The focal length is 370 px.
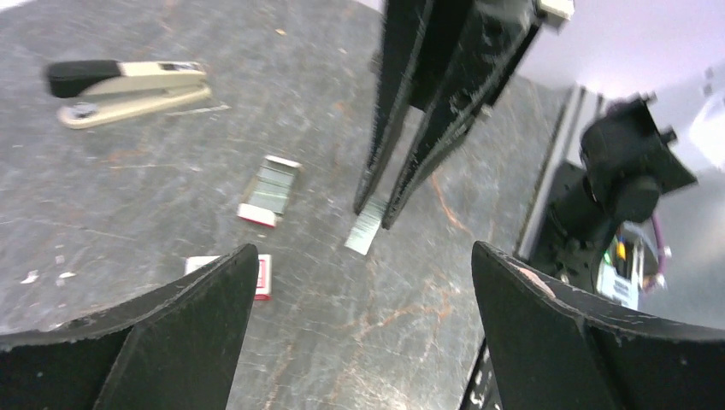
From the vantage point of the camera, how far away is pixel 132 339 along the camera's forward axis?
0.068 m

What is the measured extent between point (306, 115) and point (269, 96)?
56mm

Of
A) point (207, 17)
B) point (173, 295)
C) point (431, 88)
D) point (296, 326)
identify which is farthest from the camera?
point (207, 17)

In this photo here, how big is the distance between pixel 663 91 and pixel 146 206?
0.470m

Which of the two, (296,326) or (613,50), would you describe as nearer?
(296,326)

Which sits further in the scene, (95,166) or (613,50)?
(613,50)

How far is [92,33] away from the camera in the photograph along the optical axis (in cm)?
47.9

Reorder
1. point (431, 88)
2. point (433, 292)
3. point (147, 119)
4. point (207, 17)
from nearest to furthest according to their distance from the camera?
point (431, 88)
point (433, 292)
point (147, 119)
point (207, 17)

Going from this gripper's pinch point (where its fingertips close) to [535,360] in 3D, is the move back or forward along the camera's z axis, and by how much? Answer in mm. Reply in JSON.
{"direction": "back", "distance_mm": 56}

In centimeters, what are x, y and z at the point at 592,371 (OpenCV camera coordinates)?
(4.3, 3.2, 7.0)

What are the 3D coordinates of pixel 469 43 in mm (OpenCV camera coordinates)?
(41, -67, 150)

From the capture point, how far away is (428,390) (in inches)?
11.77

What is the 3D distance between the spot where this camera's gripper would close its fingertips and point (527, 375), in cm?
7.3

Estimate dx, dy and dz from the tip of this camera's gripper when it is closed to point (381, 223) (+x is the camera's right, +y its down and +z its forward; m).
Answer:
(0.009, -0.009, 0.055)

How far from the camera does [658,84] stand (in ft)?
1.827

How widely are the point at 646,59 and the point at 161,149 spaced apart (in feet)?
2.196

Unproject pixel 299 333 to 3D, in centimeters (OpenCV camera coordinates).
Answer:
(-5.7, 10.6, 30.8)

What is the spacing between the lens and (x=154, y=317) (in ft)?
0.257

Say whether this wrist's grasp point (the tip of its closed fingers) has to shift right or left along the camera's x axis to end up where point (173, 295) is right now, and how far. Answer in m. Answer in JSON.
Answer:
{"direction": "left", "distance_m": 0.047}

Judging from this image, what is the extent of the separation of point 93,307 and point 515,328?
325 millimetres

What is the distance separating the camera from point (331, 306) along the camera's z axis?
1.070 ft

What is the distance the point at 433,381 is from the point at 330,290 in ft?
0.378

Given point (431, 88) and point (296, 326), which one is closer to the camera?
point (431, 88)

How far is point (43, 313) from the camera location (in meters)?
0.284

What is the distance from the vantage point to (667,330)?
0.064m

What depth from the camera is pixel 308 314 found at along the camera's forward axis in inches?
12.52

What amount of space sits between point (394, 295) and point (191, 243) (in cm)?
19.3
